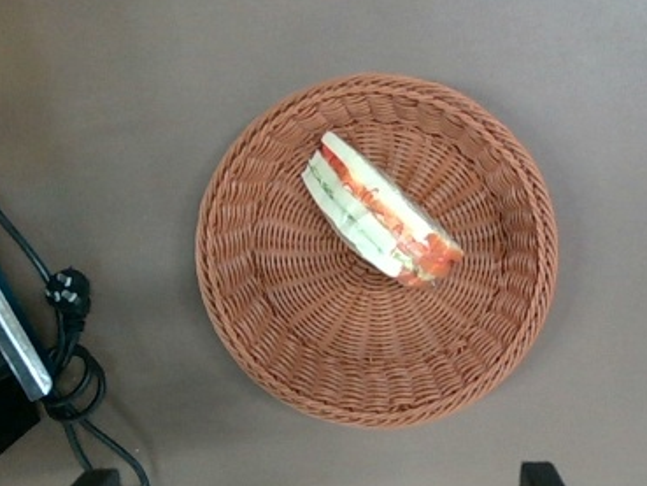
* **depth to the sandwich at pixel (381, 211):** 0.516 m
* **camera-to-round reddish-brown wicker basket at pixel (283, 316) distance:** 0.608 m
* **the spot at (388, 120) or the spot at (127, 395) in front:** The spot at (388, 120)
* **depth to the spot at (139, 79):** 0.600 m
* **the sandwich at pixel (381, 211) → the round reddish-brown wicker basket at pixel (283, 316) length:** 0.150 m
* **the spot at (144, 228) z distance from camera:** 0.625 m
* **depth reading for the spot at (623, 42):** 0.540 m
